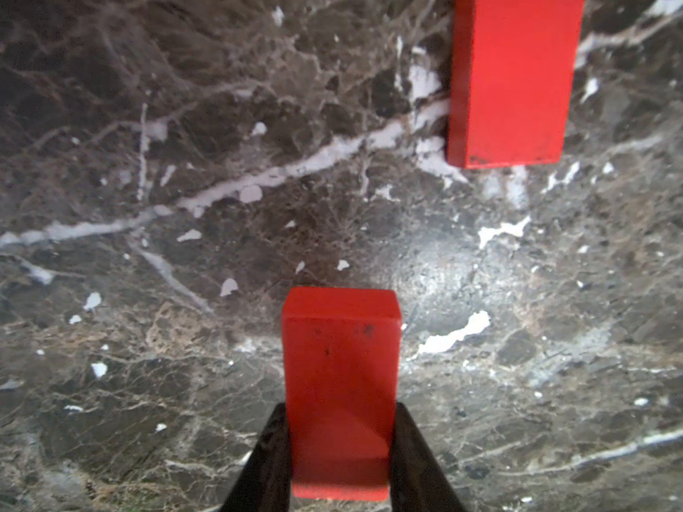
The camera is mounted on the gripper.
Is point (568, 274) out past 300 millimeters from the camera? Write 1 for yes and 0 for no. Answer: 0
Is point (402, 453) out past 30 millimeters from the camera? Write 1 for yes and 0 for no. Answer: 1
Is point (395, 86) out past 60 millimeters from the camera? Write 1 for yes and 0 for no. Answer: 1
